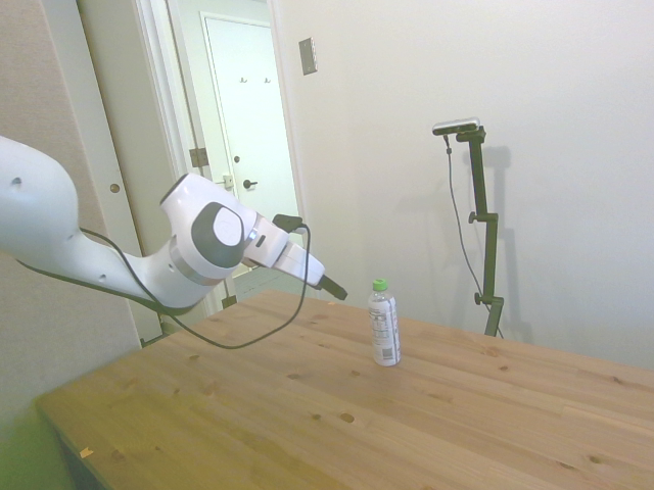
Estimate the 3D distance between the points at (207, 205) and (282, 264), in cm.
14.2
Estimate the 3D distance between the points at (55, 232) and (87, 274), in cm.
10.8
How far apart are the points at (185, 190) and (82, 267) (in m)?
0.168
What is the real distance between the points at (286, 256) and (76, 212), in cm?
28.6
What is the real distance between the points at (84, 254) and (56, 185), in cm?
12.5
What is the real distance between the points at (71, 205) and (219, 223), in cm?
18.0
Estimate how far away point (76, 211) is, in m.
0.452
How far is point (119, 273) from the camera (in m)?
0.551
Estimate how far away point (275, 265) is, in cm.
63.0
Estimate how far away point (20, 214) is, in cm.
38.9
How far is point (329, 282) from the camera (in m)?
0.715
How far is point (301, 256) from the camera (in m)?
0.634
